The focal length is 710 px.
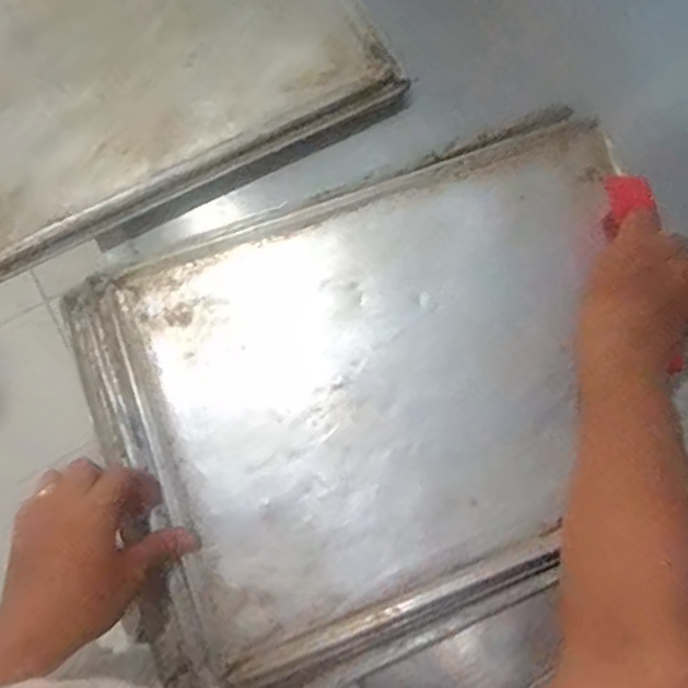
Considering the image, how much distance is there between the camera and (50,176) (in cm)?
63.8

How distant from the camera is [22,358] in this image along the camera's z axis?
5.105 feet

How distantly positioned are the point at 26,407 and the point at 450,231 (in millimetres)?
1258

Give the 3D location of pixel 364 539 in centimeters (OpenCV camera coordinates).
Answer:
(1.7, 14.9, 55.0)

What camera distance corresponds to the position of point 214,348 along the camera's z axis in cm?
59.3

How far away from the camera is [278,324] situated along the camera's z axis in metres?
0.596

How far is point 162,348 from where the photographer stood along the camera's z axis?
593mm

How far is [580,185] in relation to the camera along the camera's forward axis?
601mm

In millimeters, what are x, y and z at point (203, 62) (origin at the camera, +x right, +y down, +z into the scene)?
(-128, -259, 656)

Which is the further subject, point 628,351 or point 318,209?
point 318,209

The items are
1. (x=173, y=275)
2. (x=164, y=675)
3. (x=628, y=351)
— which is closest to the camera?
(x=628, y=351)

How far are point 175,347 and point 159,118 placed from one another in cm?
21.4

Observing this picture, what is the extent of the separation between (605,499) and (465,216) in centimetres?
28.3

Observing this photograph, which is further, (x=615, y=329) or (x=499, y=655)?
(x=499, y=655)

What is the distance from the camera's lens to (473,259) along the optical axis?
0.592 m

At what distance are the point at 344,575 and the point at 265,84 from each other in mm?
430

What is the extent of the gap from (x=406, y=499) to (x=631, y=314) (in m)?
0.221

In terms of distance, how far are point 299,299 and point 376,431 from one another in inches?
5.05

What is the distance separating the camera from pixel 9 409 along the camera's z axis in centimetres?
157.5

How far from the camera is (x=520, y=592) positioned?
55.6 centimetres

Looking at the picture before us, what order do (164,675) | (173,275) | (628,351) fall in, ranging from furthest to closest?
(173,275) → (164,675) → (628,351)

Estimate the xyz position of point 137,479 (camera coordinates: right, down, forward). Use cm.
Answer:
(-14.8, 9.8, 53.2)

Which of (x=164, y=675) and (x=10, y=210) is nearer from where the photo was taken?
(x=164, y=675)
